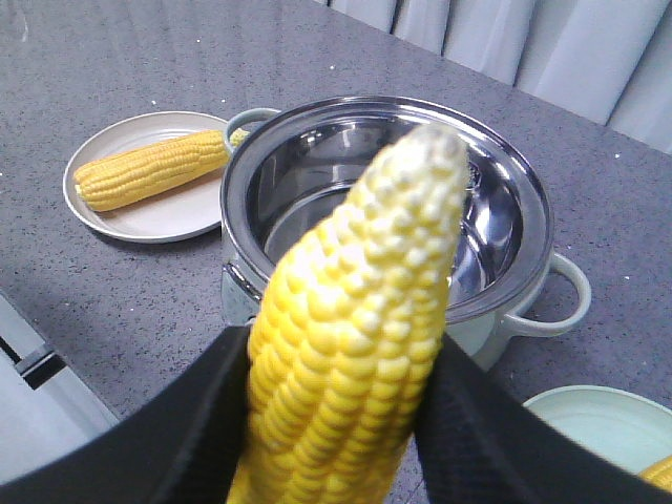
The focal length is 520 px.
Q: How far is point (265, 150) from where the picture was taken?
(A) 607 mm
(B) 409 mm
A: B
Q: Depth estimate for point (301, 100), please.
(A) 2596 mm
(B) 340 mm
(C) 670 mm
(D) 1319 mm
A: C
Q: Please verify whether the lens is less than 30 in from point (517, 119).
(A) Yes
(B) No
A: A
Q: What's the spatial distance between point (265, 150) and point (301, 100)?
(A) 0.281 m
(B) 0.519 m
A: A
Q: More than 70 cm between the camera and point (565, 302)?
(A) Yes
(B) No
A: B
